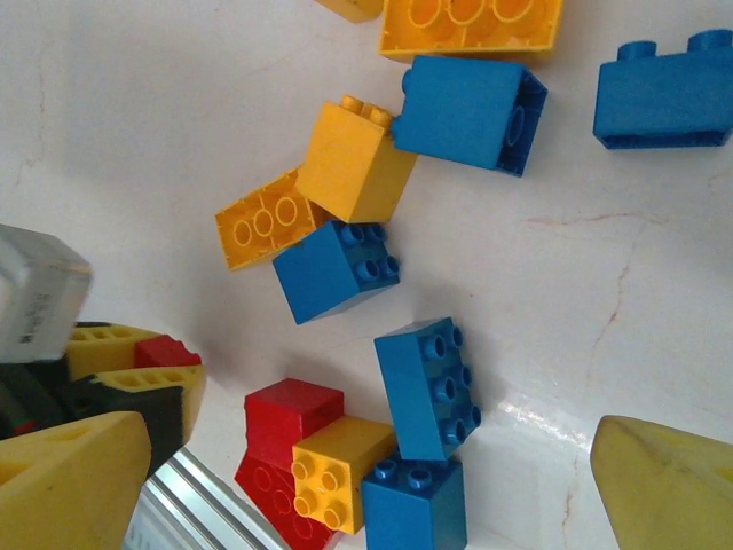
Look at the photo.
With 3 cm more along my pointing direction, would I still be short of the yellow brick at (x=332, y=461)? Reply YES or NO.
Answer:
YES
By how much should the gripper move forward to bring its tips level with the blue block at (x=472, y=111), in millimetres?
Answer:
82 mm
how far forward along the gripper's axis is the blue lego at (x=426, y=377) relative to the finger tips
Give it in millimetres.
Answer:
60 mm
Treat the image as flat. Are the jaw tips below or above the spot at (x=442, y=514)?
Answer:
above
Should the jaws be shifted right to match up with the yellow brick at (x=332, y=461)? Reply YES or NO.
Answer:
NO
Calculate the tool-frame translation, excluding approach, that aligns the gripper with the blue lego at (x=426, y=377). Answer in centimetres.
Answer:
2.1 cm to the right; 3.4 cm down
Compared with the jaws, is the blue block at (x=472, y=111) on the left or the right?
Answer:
right
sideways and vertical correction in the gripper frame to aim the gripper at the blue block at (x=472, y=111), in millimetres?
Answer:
32 mm to the right; 55 mm up
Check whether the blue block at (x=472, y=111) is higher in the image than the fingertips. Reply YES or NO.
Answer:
YES
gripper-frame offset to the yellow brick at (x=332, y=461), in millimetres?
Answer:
15 mm to the left; 79 mm down; 61 mm forward
